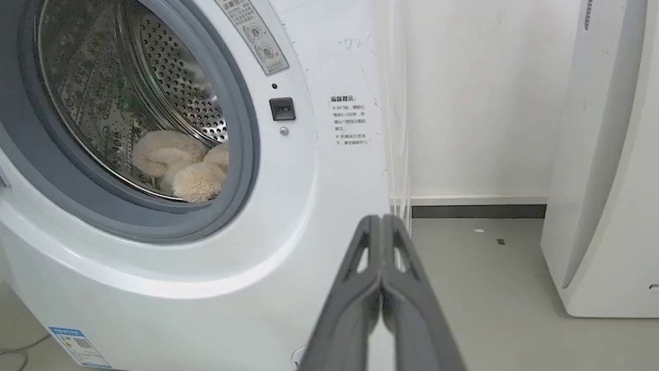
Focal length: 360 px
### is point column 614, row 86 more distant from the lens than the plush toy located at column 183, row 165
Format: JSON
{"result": false}

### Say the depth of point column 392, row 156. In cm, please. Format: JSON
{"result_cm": 39.4}

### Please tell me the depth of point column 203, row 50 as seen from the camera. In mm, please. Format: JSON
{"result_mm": 347}

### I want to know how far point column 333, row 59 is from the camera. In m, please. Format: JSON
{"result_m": 0.309}

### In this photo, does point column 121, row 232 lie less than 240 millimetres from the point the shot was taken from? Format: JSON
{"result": false}

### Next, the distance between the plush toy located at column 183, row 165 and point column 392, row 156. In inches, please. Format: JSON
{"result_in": 14.4}

